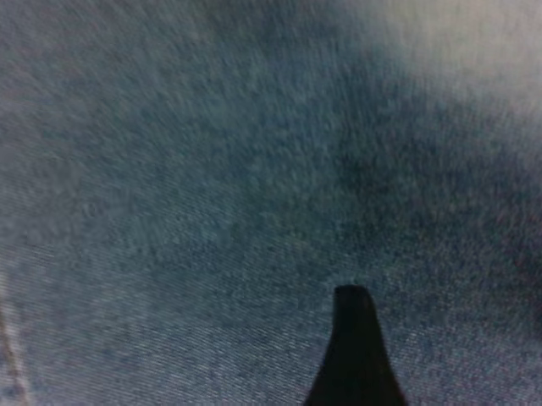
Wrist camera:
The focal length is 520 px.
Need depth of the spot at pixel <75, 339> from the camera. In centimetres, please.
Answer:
15.9
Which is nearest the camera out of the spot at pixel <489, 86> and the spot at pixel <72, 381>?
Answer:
spot at pixel <489, 86>
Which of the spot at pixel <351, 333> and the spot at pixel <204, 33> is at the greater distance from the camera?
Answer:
spot at pixel <204, 33>
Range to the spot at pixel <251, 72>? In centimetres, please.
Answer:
13.9
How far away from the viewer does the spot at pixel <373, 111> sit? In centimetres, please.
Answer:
13.8
